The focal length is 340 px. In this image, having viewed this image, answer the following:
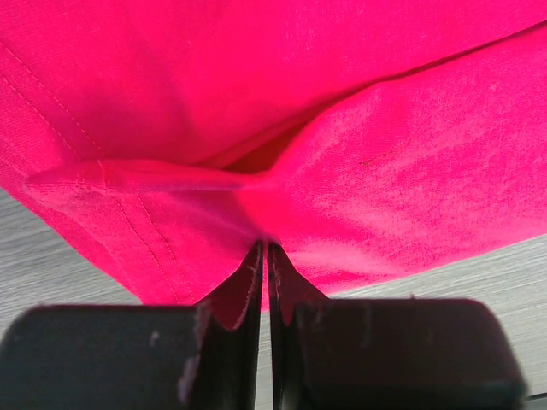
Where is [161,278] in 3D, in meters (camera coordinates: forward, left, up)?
(0.147, 0.050, -0.032)

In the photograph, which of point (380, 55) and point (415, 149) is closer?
point (380, 55)

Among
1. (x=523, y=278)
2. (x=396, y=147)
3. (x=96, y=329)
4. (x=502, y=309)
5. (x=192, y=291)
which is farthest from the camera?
(x=502, y=309)

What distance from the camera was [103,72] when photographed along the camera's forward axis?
0.090 meters

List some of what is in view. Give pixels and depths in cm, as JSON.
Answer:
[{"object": "t-shirt", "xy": [256, 103], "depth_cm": 10.2}]

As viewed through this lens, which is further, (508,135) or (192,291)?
(192,291)

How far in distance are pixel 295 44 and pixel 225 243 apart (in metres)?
0.082

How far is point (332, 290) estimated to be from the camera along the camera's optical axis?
0.171 m

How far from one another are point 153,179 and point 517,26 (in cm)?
11.4

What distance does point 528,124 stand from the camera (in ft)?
0.384

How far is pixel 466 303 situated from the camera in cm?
3.5

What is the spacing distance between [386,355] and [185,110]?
0.293ft

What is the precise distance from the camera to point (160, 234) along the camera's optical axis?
0.426 ft

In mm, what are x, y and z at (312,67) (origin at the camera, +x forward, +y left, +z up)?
(95, -11, 40)

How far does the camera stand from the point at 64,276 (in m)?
0.150

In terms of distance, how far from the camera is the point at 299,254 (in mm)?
149

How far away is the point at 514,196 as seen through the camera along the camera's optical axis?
0.139 m

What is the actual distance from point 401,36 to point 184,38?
0.193 feet
